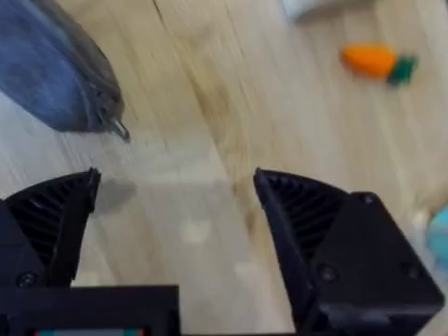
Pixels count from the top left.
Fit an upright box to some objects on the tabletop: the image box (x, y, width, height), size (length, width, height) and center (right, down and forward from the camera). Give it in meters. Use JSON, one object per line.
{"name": "orange toy carrot", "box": [342, 44, 75, 41], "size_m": [0.077, 0.030, 0.026], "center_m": [0.159, -0.110, 0.388]}

